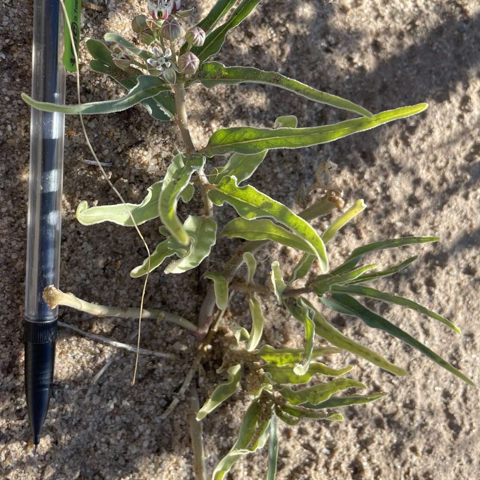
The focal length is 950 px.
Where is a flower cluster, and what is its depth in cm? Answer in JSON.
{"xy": [162, 42], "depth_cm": 21.7}
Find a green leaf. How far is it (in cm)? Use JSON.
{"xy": [297, 135], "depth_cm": 20.6}
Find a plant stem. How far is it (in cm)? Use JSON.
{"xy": [201, 473], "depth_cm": 24.9}
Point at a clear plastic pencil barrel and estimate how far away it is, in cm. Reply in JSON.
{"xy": [46, 120], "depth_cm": 24.3}
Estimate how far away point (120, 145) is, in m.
0.255
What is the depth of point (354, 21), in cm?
27.0
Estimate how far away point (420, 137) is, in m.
0.274
